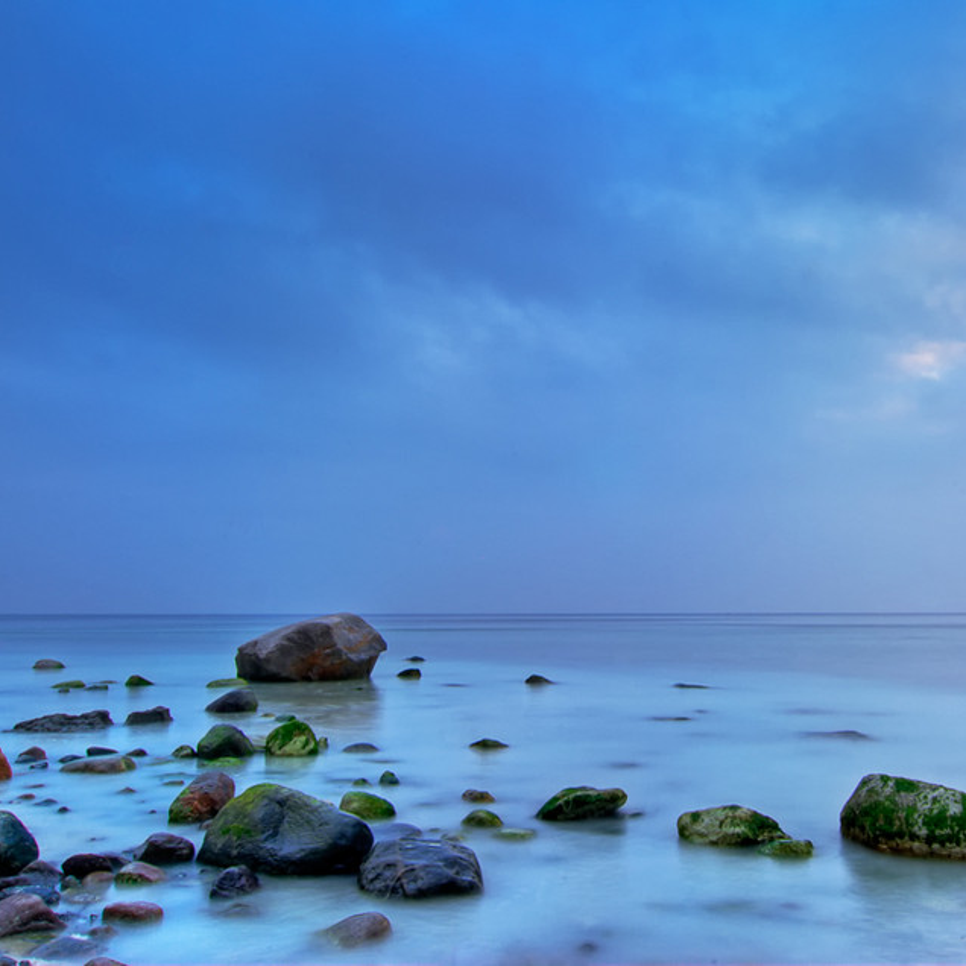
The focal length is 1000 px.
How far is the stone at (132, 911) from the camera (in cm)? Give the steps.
Edge pixels: (101, 913), (163, 910)
Actual size ~ 33.9 cm
Size in pixels = sqrt((163 - 101)**2 + (913 - 910)**2) = 62 px
Depth = focal length * actual size / size in pixels = 1000 * 33.9 / 62 = 546.8 cm
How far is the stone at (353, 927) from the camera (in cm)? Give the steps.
Edge pixels: (324, 936), (390, 922)
Actual size ~ 35.7 cm
Size in pixels = sqrt((390 - 324)**2 + (936 - 922)**2) = 67 px
Depth = focal length * actual size / size in pixels = 1000 * 35.7 / 67 = 532.8 cm
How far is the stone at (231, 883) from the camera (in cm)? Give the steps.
Edge pixels: (209, 892), (259, 880)
Actual size ~ 30.9 cm
Size in pixels = sqrt((259 - 209)**2 + (892 - 880)**2) = 51 px
Depth = focal length * actual size / size in pixels = 1000 * 30.9 / 51 = 605.9 cm
